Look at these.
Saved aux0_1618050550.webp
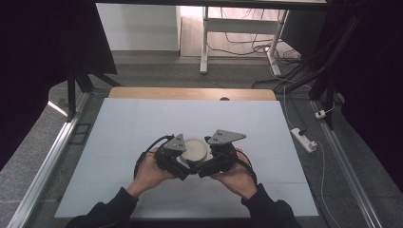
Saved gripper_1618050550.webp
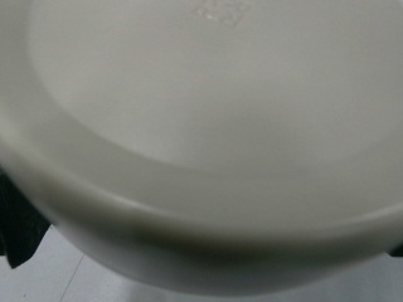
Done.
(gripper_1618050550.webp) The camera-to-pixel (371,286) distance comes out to 18 cm.
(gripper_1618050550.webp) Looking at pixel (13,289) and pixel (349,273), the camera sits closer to pixel (13,289).
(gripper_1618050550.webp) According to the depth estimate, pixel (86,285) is 16 cm from the camera.
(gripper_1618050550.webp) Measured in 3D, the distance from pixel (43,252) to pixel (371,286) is 21 cm.
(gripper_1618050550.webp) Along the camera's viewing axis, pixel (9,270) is 16 cm out.
